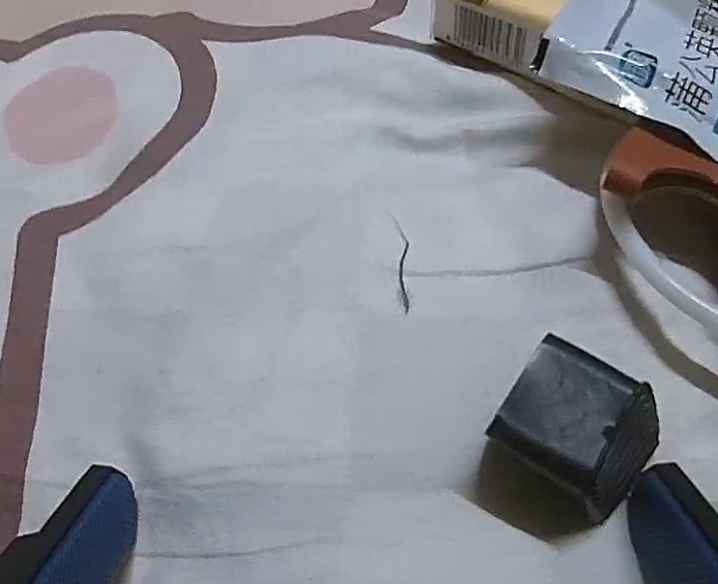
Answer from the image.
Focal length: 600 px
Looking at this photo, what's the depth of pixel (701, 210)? 13.2 centimeters
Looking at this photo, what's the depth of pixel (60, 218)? 14.5 centimeters
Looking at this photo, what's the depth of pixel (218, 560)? 9.9 centimeters
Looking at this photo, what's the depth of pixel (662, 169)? 11.5 centimeters
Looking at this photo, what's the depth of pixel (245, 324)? 12.8 centimeters
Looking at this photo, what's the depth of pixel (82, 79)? 17.6 centimeters
